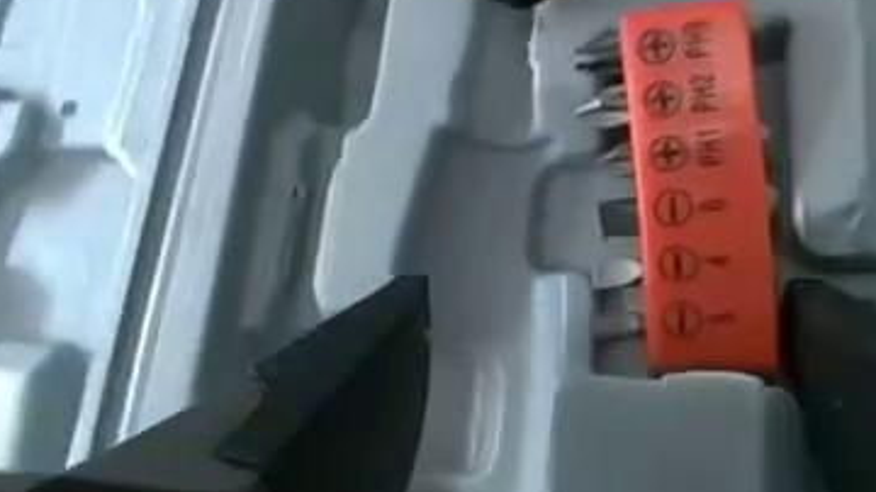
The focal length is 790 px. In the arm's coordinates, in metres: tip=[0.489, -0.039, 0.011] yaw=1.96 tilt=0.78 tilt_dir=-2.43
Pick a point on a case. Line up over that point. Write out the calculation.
Case: at (42, 169)
Spot straight below the gripper: (616, 318)
Gap right in the image: about -0.121 m
Gap up in the image: about 0.039 m
Image right, in the arm's axes = (cos(yaw), sin(yaw)) = (cos(1.96), sin(1.96)) = (-0.379, 0.925)
Image up, in the arm's axes = (-sin(yaw), cos(yaw)) = (-0.925, -0.379)
Move = gap right * image right + gap up * image up = -0.121 * (-0.379, 0.925) + 0.039 * (-0.925, -0.379) = (0.010, -0.127) m
Target = tip + move = (0.489, -0.039) + (0.010, -0.127) = (0.499, -0.166) m
Distance to move = sqrt(0.010^2 + (-0.127)^2) = 0.127 m
Lined up before the move (within 0.02 m)? 0.127 >= 0.02, so no
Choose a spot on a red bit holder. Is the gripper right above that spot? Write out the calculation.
Red bit holder: at (697, 181)
Spot straight below the gripper: (616, 318)
Gap right in the image: about 0.014 m
Gap up in the image: about 0.015 m
Image right, in the arm's axes = (cos(yaw), sin(yaw)) = (cos(1.96), sin(1.96)) = (-0.379, 0.925)
Image up, in the arm's axes = (-sin(yaw), cos(yaw)) = (-0.925, -0.379)
Move = gap right * image right + gap up * image up = 0.014 * (-0.379, 0.925) + 0.015 * (-0.925, -0.379) = (-0.019, 0.007) m
Target = tip + move = (0.489, -0.039) + (-0.019, 0.007) = (0.470, -0.032) m
Distance to move = sqrt((-0.019)^2 + 0.007^2) = 0.02025 m
Lined up (within 0.02 m)? 0.02025 >= 0.02, so no
